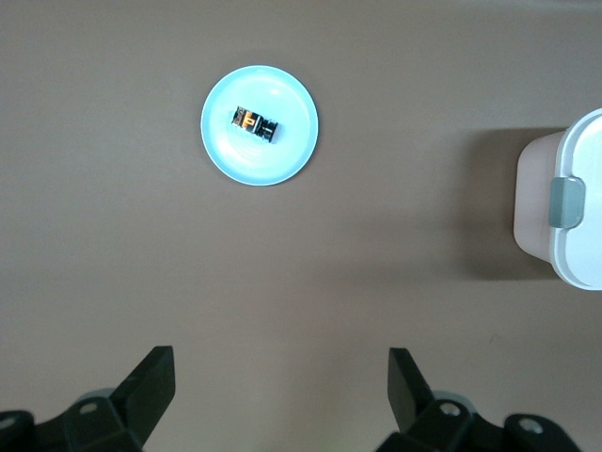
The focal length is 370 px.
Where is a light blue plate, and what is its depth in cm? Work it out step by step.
Position in the image: (268, 162)
Edge pixels: (259, 65), (259, 185)
Size in the image = 185 - 65 = 120 px
Physical size ~ 18.6 cm
Distance = focal length * physical size / size in the image = 370 * 18.6 / 120 = 57.4 cm
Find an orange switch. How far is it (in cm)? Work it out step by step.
Position in the image: (255, 122)
Edge pixels: (234, 114), (274, 132)
Size in the image = sqrt((274 - 234)**2 + (132 - 114)**2) = 44 px
Physical size ~ 6.7 cm
Distance = focal length * physical size / size in the image = 370 * 6.7 / 44 = 56.3 cm
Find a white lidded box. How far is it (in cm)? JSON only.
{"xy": [585, 245], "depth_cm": 47.0}
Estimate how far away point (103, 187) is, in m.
0.602
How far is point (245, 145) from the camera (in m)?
0.589
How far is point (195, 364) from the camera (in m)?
0.647
